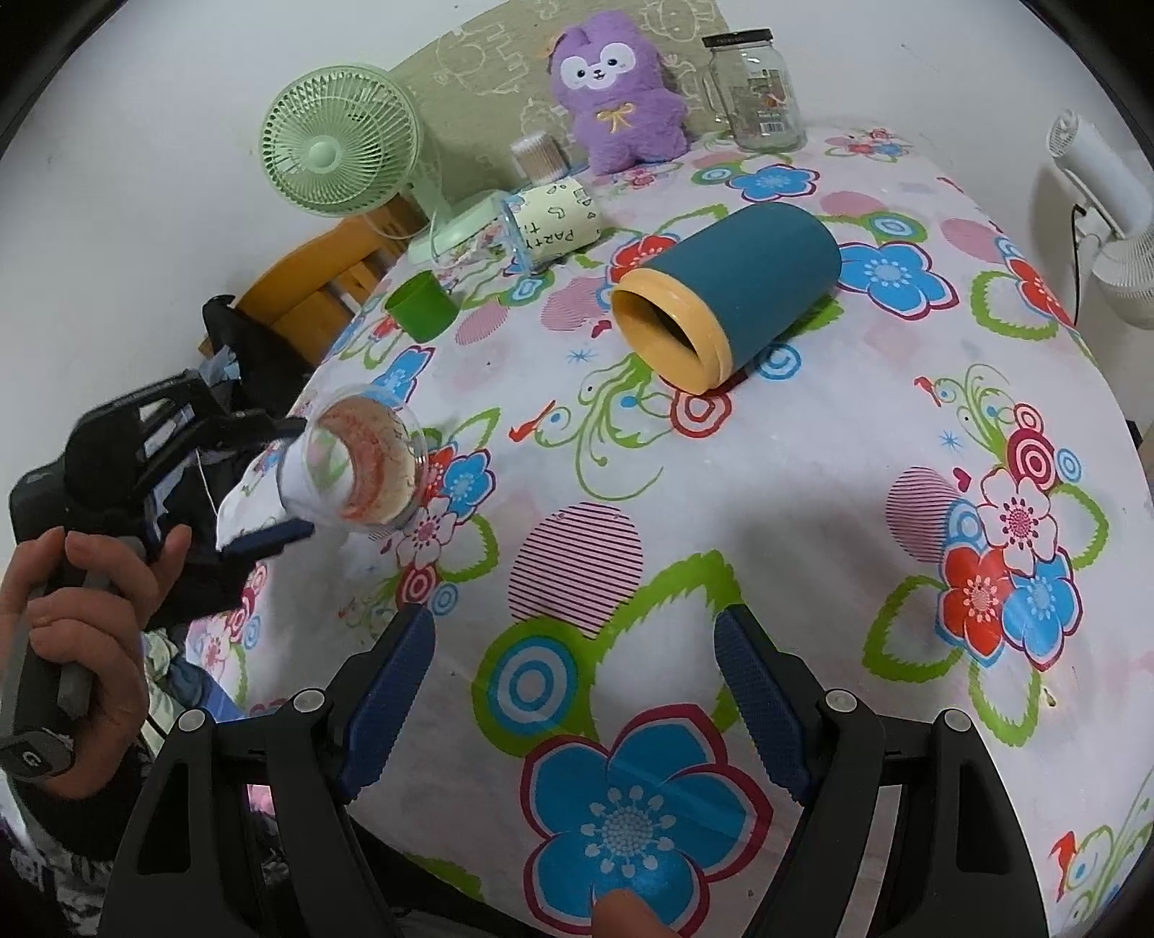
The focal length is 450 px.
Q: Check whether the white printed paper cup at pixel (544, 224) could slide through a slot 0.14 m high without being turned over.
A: yes
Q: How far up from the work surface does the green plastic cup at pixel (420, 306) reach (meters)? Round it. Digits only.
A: 0.04
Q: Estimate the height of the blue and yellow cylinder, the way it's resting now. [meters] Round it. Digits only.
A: 0.06
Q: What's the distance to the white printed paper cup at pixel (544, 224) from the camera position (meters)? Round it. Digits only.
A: 0.29
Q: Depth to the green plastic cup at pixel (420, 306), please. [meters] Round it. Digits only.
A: 0.33
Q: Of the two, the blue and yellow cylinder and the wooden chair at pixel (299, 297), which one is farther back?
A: wooden chair
